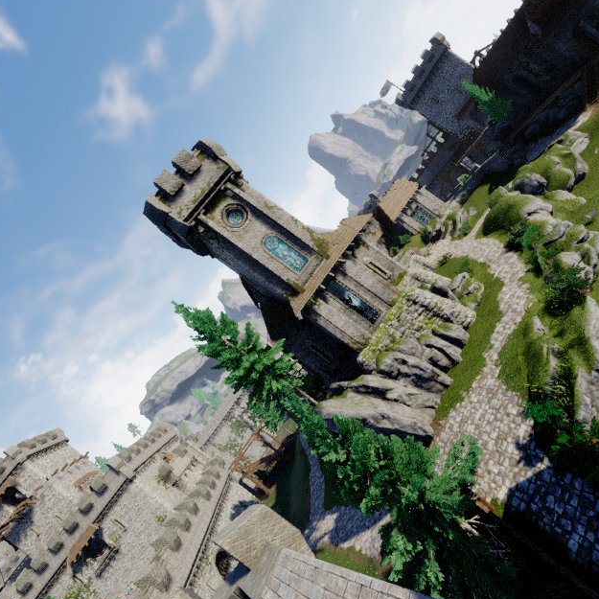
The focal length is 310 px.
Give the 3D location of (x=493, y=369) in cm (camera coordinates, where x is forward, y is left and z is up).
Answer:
(1749, -1103, -398)

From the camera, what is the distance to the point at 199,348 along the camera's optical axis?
2222 centimetres

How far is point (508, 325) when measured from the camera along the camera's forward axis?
18.9 meters

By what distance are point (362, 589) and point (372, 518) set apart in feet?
80.2

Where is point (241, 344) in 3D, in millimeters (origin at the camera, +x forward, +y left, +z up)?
(22452, 4217, -3278)

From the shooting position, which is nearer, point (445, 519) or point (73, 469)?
point (445, 519)

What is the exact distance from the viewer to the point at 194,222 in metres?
23.7

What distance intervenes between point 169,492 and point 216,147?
49989 millimetres

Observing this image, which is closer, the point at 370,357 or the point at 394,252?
the point at 370,357

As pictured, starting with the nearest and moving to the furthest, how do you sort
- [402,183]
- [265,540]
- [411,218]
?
[265,540]
[411,218]
[402,183]

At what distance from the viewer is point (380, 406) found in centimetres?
2023

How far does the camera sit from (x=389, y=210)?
148 feet

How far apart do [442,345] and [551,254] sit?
8877mm

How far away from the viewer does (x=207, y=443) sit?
79597 millimetres

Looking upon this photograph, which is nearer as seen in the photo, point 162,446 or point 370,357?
point 370,357

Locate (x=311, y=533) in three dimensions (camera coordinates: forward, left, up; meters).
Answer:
(30.83, -1.22, -23.35)

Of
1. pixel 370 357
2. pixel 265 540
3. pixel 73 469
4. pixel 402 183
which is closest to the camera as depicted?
pixel 265 540

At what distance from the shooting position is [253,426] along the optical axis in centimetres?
7989

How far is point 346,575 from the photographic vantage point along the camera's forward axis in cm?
421

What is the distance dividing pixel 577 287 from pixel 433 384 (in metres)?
9.37

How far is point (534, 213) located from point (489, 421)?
57.6 feet

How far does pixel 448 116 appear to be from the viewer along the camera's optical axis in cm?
5844

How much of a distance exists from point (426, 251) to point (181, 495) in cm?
5205
